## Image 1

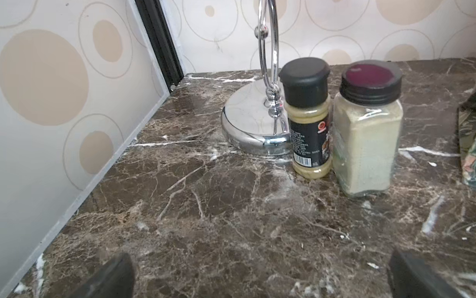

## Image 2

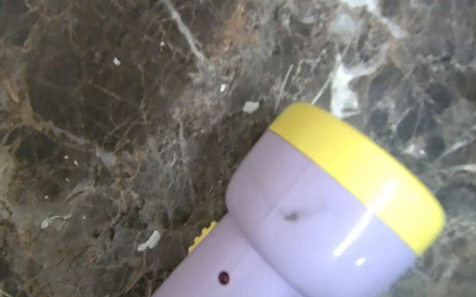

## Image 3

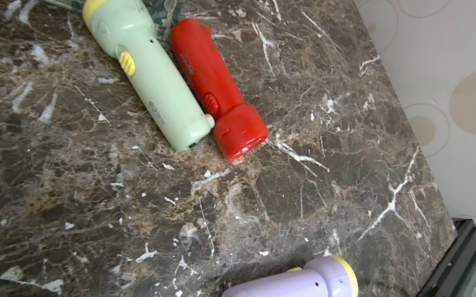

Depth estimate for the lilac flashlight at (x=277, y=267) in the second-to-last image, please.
Approximately 72 mm
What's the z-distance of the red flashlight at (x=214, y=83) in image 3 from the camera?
Approximately 244 mm
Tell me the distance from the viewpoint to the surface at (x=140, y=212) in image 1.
Approximately 274 mm
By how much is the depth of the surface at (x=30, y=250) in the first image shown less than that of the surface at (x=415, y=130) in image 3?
251 mm
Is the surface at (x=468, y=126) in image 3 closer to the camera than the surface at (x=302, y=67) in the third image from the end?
No
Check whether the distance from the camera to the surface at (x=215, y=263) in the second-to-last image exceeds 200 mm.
No
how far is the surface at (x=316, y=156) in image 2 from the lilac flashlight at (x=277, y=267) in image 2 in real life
Approximately 25 mm
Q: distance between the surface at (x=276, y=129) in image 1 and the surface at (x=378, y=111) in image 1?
Approximately 129 mm
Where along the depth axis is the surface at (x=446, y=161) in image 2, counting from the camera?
Approximately 114 mm
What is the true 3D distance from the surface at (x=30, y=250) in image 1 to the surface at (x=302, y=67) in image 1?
Approximately 339 mm
